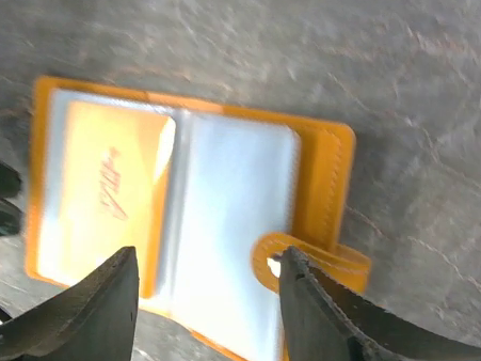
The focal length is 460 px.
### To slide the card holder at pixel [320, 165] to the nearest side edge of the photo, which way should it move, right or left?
Right

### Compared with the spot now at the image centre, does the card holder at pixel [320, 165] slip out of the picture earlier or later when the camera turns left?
Earlier

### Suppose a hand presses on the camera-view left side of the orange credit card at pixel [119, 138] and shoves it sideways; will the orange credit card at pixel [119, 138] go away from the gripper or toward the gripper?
Toward the gripper

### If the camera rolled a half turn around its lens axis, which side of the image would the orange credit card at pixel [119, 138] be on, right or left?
Right

